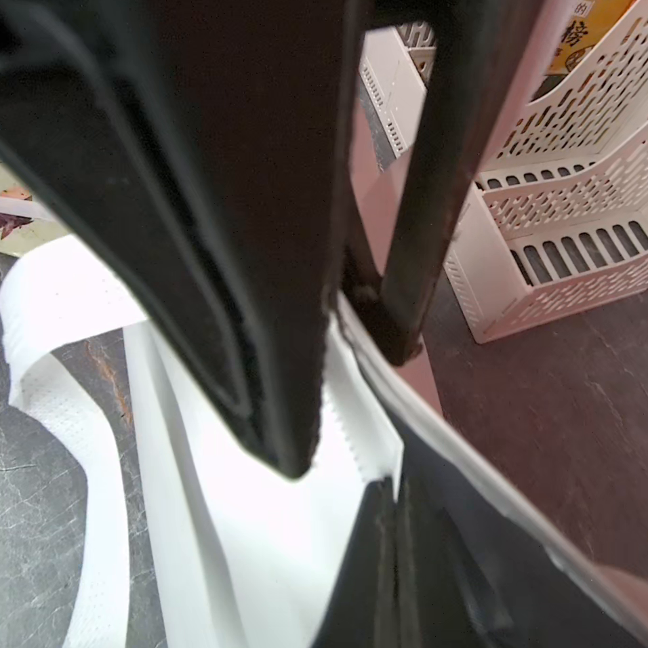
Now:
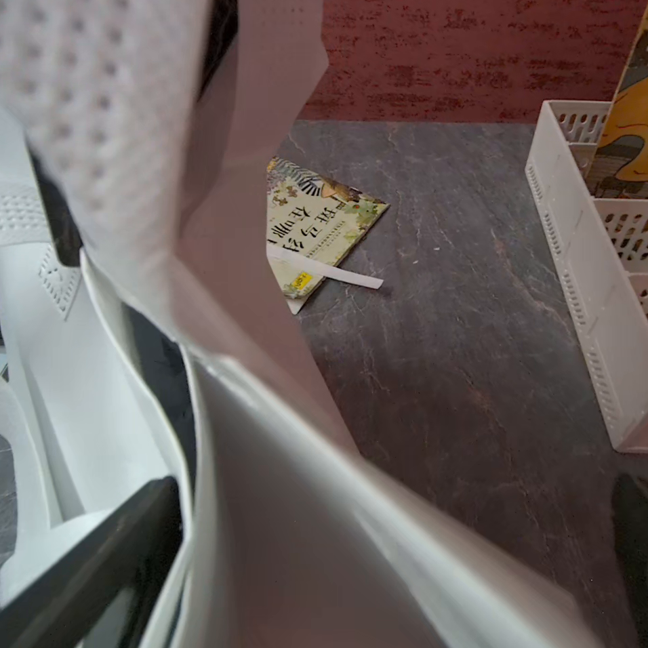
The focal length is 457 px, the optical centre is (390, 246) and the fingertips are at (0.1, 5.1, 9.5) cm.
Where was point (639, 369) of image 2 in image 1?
[497, 279]
